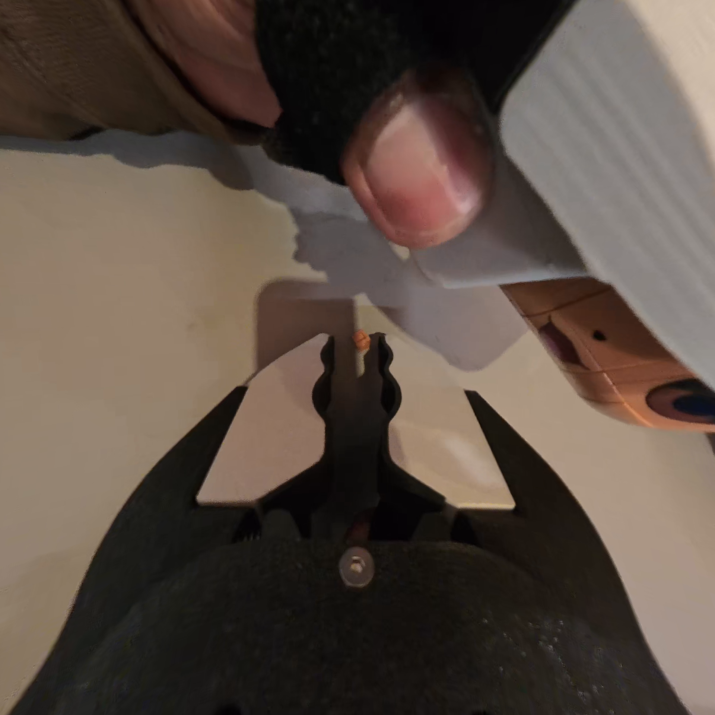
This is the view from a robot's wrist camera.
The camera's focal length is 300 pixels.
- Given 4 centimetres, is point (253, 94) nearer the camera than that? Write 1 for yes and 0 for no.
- 0
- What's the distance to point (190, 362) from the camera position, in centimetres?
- roughly 14.2 centimetres
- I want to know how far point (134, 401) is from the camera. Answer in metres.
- roughly 0.138 metres
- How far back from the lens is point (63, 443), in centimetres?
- roughly 13.4 centimetres
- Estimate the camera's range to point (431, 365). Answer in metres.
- roughly 0.107 metres
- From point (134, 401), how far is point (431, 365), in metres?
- roughly 0.134 metres
